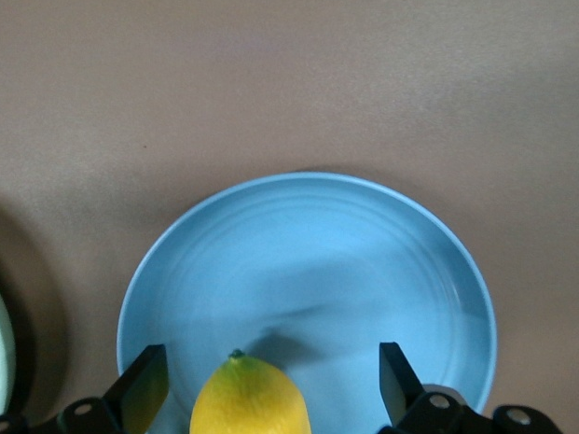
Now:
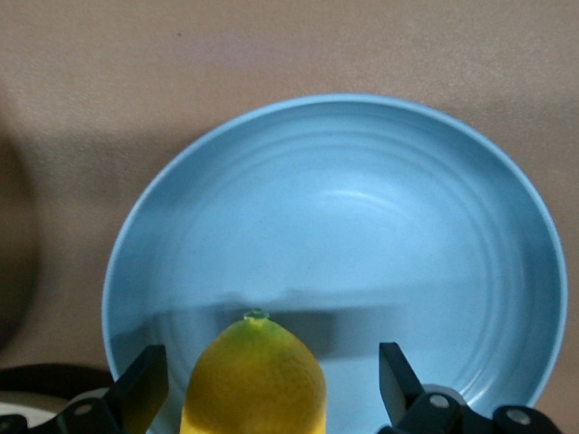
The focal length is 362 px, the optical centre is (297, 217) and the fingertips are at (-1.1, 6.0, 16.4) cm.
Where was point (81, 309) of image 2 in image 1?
[105, 366]
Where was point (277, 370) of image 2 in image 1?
[255, 400]
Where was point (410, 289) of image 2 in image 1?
[370, 313]
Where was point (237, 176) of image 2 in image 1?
[217, 237]
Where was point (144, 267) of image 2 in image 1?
[148, 315]
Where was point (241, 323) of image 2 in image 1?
[225, 363]
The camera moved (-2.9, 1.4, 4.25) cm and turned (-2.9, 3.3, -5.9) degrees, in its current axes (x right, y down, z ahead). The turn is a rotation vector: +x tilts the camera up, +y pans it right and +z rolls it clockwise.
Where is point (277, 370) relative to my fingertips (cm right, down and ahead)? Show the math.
In image 1: (255, 400)
Lens distortion: small
Without the rotation = (255, 400) rotated by (2.9, -3.3, 5.9) degrees = (218, 373)
Shift in x = 218 - 277 = -59 px
Pixels from centre = 218 - 297 = -79 px
Depth = (focal length · move right - pixels from centre · move ahead) / shift = (362 · (-2.9) - (-79) · 4.25) / (-59) = (-1049.8 - (-335.75)) / (-59) = -714.05 / (-59) = 12.1 cm
Right of the camera = (x - centre x) · depth / focal length = (277 - 297) · 12.1 / 362 = -0.7 cm
Down from the camera = (y - centre y) · depth / focal length = (370 - 217) · 12.1 / 362 = 5.1 cm
Offset = (right, down, depth) - fingertips = (-0.7, 5.1, 12.1) - (-1.1, 6.0, 16.4) = (0.4, -0.9, -4.3) cm
Would closing now pinch that exact spot? maybe
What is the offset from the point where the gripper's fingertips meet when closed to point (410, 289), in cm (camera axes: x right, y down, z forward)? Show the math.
In image 1: (370, 313)
Lens distortion: small
Without the rotation = (370, 313) rotated by (2.9, -3.3, 5.9) degrees = (339, 299)
Shift in x = 339 - 410 = -71 px
Pixels from centre = 339 - 297 = 42 px
Depth = (focal length · move right - pixels from centre · move ahead) / shift = (362 · (-2.9) - 42 · 4.25) / (-71) = (-1049.8 - 178.5) / (-71) = -1228.3 / (-71) = 17.3 cm
Right of the camera = (x - centre x) · depth / focal length = (410 - 297) · 17.3 / 362 = 5.4 cm
Down from the camera = (y - centre y) · depth / focal length = (289 - 217) · 17.3 / 362 = 3.4 cm
Offset = (right, down, depth) - fingertips = (5.4, 3.4, 17.3) - (-1.1, 6.0, 16.4) = (6.5, -2.6, 0.9) cm
Would closing now pinch that exact spot? no
